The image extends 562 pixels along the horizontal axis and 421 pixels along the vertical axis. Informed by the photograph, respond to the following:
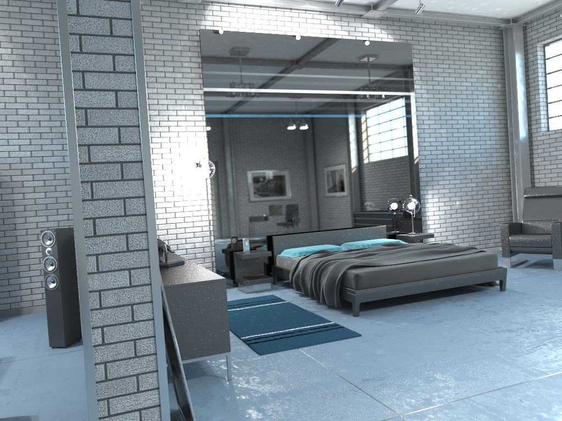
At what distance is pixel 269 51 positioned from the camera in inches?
269

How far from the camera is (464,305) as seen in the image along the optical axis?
4828 millimetres

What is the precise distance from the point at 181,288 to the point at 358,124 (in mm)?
4947

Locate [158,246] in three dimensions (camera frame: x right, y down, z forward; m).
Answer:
(-1.02, 0.30, 4.05)

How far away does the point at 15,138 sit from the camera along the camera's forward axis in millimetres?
5789

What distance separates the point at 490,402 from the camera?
2.66m

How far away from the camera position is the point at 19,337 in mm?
4710

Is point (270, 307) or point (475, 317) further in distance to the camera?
point (270, 307)

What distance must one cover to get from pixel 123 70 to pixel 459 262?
4230mm

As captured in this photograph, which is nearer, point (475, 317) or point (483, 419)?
point (483, 419)

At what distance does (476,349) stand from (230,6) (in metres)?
5.47

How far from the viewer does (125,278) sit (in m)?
1.96

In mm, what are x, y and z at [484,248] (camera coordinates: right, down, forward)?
(3533, 663, 8456)

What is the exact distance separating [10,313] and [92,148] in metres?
4.80

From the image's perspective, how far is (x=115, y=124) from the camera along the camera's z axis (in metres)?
1.94

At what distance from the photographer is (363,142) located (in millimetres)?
7383

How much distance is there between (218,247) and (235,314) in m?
1.65

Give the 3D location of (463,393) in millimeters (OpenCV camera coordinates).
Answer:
(1043, 1050, 2783)

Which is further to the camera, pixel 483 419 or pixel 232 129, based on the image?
pixel 232 129

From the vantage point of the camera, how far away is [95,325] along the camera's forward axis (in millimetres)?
1915

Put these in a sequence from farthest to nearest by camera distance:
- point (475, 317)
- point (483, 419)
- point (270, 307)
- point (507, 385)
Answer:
1. point (270, 307)
2. point (475, 317)
3. point (507, 385)
4. point (483, 419)

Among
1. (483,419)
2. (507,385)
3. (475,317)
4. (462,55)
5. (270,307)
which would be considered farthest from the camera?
(462,55)

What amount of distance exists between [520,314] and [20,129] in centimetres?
578
